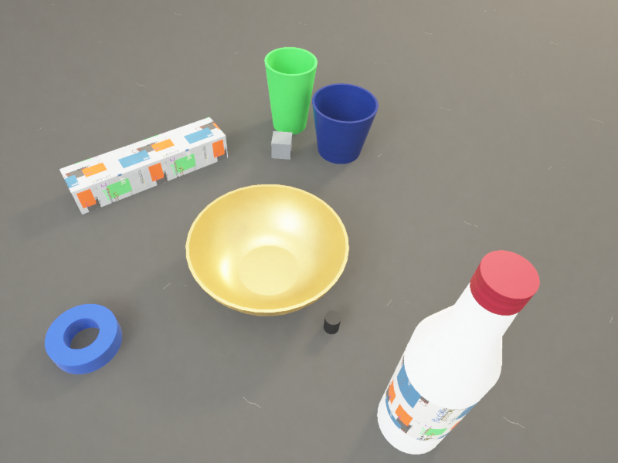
Input: need distance the cup seen at (290, 87) to the block seen at (281, 145)
Output: 0.074 m
Input: Is the point at (509, 4) more in the foreground than the box seen at (144, 164)?
Output: No
Input: Range to the block seen at (281, 145)?
Output: 0.609 m
Input: Of the two, the point at (203, 277) and the point at (426, 238), which one is farther back?
Output: The point at (426, 238)
Input: Between the point at (426, 238) and the box seen at (144, 164), how far is it?
Output: 0.347 m
Input: Report the depth value at the cup seen at (290, 87).
Output: 0.591 m
Input: Compare the depth of the point at (56, 357) and the point at (609, 253); which is closer to the camera?
Output: The point at (56, 357)
Input: i need the depth for the point at (219, 245)
Output: 0.506 m
